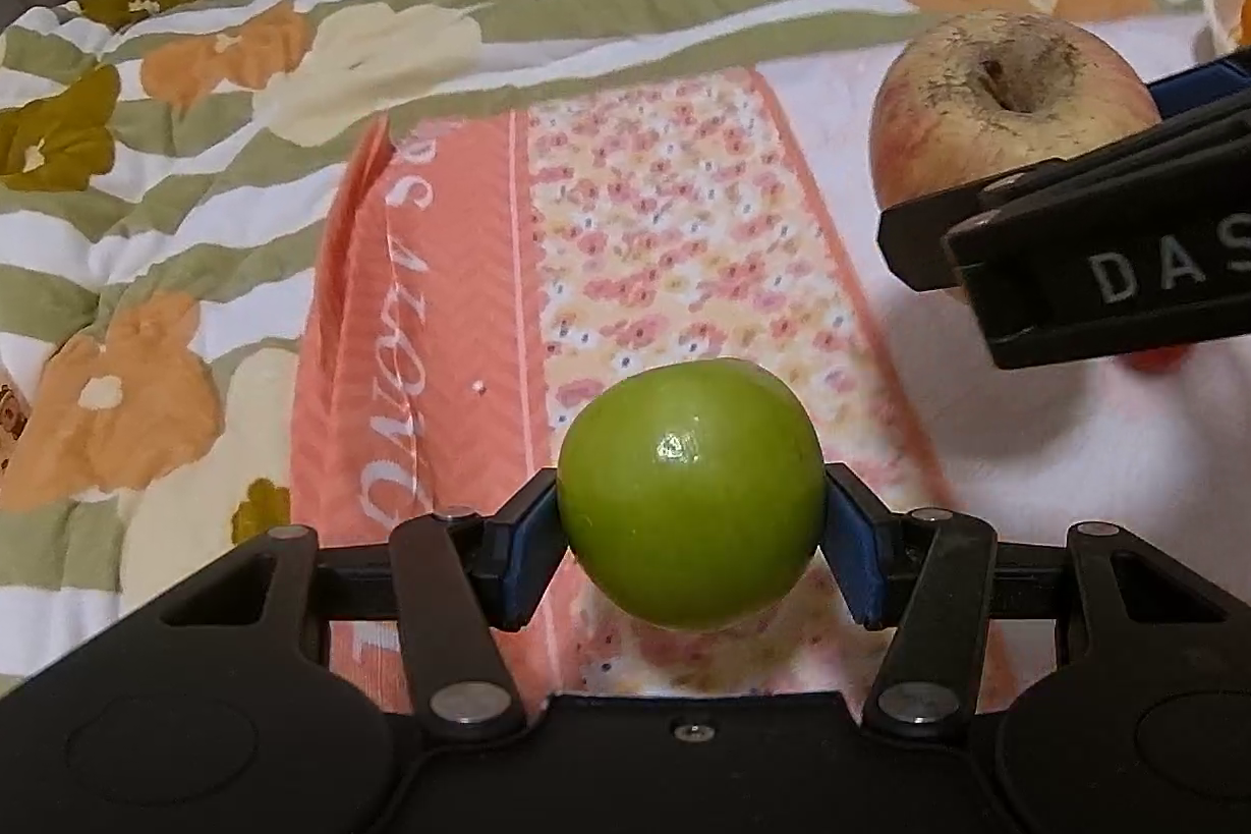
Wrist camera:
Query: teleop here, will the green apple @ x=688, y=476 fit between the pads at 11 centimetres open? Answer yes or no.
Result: Yes.
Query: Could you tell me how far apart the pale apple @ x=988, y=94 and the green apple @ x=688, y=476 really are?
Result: Approx. 98 millimetres.
